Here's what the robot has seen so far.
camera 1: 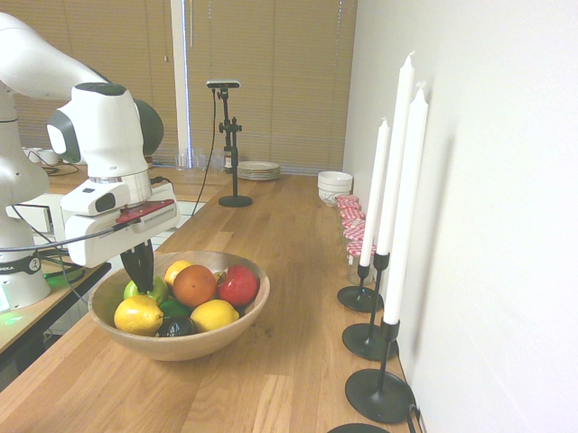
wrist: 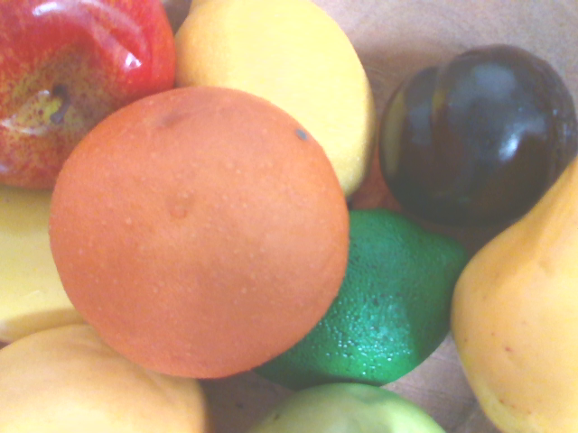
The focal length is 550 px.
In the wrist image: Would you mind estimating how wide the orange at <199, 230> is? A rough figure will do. 3 inches
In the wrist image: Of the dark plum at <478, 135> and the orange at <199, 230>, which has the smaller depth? the orange
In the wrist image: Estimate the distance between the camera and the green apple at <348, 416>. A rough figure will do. 6 inches
